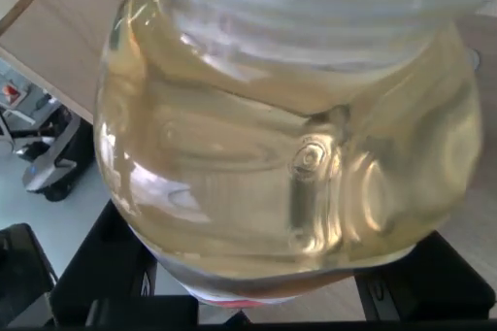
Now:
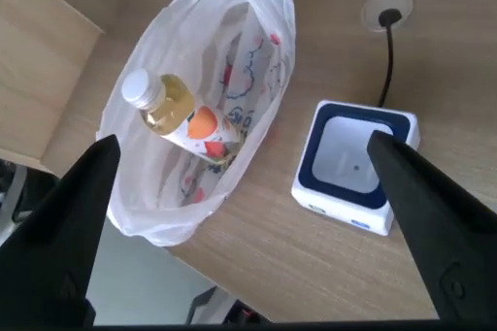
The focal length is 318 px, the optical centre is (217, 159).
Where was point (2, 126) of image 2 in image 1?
[72, 76]
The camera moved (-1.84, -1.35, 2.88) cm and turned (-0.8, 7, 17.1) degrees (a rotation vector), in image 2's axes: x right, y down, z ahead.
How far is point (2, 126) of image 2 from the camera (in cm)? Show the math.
In image 1: (72, 76)
Lens distortion: small
Without the rotation = (72, 76) rotated by (0.8, -7, -17.1) degrees = (1, 121)
Disparity in y = 121 - 126 = -5 px, too small to triangulate
Depth by eye ≈ 63.0 cm
